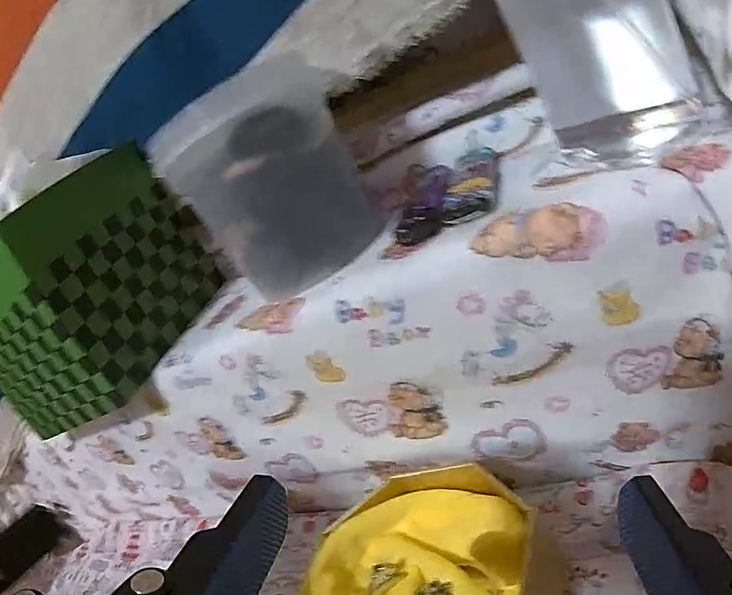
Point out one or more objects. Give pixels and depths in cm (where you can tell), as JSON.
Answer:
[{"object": "clear spray bottle", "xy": [582, 11]}, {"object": "frosted plastic container", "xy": [279, 187], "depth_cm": 22.1}, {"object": "octagonal gold box", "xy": [427, 589], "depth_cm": 20.2}, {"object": "green checkered box", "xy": [79, 322], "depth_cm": 25.0}]

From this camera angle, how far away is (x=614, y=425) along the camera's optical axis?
199mm

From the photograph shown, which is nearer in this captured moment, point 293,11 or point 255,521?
point 255,521

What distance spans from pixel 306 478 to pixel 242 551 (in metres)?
0.206

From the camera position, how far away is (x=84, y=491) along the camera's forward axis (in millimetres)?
434

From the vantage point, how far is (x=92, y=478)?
40.2 centimetres

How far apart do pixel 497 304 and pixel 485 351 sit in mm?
24

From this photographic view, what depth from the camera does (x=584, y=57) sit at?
0.179 meters

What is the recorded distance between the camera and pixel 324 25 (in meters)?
0.232

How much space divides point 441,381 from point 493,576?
0.093 meters

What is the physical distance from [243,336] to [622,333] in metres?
0.176

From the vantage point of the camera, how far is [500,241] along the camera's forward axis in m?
0.177

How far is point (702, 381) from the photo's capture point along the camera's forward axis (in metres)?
0.174

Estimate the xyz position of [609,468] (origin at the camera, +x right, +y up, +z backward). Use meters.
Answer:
(0.120, -0.085, -0.212)

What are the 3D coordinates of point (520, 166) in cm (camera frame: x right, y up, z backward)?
(7.2, 6.5, -22.3)

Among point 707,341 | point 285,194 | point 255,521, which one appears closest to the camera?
point 255,521

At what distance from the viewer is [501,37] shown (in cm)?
27.7

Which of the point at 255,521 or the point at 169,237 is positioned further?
the point at 169,237
